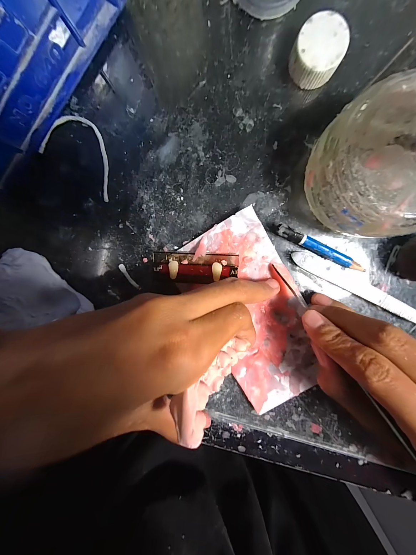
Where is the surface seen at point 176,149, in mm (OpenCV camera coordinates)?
(-22, -88, 142)

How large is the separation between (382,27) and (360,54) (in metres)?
0.019

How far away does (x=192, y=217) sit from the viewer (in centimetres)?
14.9

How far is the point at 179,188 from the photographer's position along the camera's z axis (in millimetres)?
146

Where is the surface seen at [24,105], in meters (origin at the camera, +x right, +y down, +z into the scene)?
(-0.112, -0.105, 0.126)

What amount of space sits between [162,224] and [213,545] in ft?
0.712

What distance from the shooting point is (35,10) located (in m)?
0.103

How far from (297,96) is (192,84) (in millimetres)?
69

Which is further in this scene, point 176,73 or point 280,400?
point 280,400

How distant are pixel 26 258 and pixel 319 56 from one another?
0.215 m

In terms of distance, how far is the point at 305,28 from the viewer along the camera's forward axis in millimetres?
114

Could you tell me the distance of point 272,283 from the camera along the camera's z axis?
0.145 m

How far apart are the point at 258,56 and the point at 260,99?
2.3 cm

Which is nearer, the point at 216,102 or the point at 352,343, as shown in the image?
the point at 352,343

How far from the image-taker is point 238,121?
140 mm

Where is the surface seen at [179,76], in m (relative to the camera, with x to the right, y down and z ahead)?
(-0.018, -0.132, 0.136)

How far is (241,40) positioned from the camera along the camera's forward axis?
0.426ft

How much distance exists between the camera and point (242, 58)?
131 mm

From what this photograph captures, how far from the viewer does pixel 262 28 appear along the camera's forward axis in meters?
0.128

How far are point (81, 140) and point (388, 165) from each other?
0.597ft
